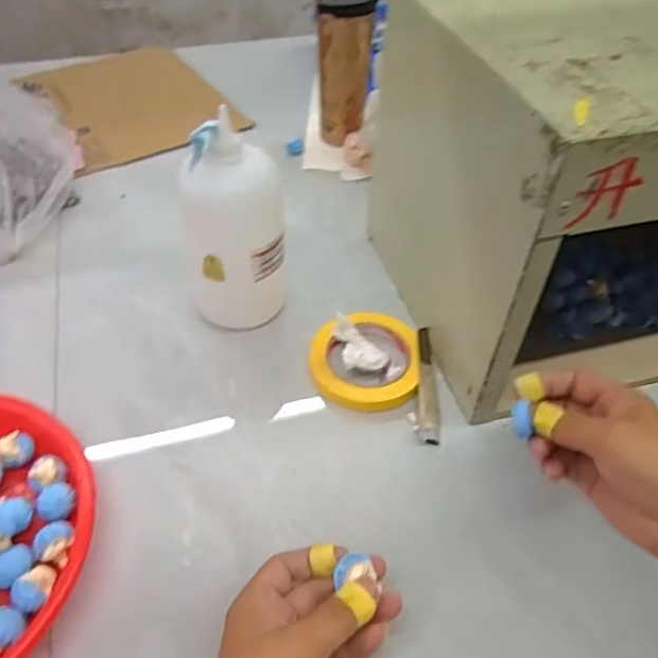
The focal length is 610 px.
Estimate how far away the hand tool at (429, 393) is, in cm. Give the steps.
Opposite edges: (428, 327), (428, 444)
True span parallel to the image plane ≈ 10.7 cm
Apparent span = 444 - 327 = 117 px
Depth = focal length × true span / apparent span = 610 × 10.7 / 117 = 55.8 cm
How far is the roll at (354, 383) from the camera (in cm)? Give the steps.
Opposite edges: (308, 362), (419, 362)
True span parallel to the image plane ≈ 10.4 cm
Apparent span = 419 - 308 = 111 px
Depth = focal length × true span / apparent span = 610 × 10.4 / 111 = 57.2 cm
